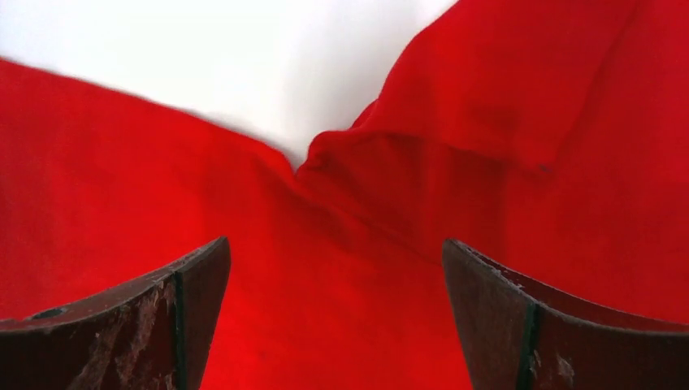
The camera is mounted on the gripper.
estimated depth of pixel (469, 176): 0.164 m
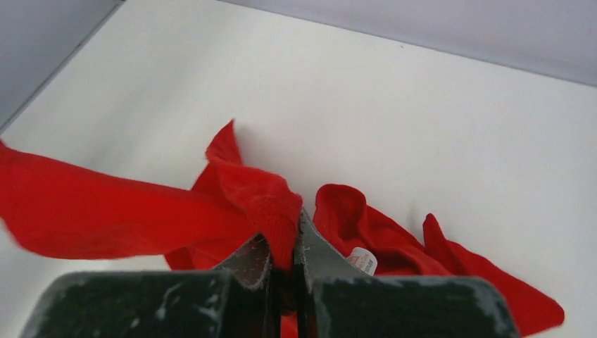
estimated depth of pixel (152, 119): 0.473 m
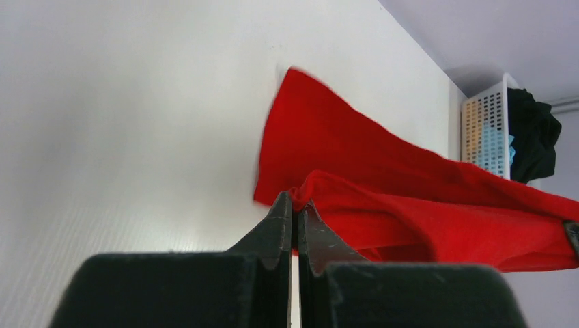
estimated depth of pixel (539, 209): 0.258 m
